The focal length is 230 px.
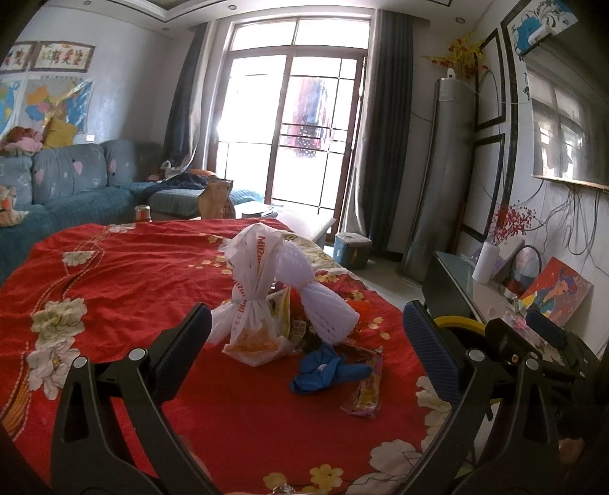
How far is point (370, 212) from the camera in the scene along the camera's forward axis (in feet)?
6.697

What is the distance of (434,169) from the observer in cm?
162.6

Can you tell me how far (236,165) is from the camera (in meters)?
2.631

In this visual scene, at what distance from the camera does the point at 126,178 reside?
6.765ft

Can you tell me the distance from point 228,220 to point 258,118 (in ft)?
7.003

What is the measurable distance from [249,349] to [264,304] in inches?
2.33

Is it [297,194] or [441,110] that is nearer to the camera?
[441,110]

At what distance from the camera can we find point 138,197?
1.743 m

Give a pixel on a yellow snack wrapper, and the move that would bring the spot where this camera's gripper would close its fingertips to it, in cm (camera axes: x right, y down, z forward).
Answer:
(365, 392), offset (6.7, 13.1, 8.5)

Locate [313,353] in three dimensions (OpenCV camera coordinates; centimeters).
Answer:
(1.0, 13.1, 25.6)

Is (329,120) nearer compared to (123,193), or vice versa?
(123,193)

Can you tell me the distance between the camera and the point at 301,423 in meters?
0.177

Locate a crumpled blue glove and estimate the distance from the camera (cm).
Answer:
[324,367], 22.0 cm

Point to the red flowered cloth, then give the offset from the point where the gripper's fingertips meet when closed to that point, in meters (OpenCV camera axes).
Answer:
(113, 289), offset (-0.334, 0.047, 0.174)

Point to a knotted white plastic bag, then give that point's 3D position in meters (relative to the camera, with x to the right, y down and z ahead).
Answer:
(251, 300), at (-0.063, 0.068, 0.265)

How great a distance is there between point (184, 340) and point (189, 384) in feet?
0.583

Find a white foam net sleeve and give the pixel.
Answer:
(319,300)

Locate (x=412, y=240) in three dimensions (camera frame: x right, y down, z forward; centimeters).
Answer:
(93.2, -2.3, 188.4)

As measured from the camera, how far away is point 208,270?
42.3 cm

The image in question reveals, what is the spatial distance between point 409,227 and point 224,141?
2319 mm

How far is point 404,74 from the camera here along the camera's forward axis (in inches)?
64.29

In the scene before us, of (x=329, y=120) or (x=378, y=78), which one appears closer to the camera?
(x=378, y=78)
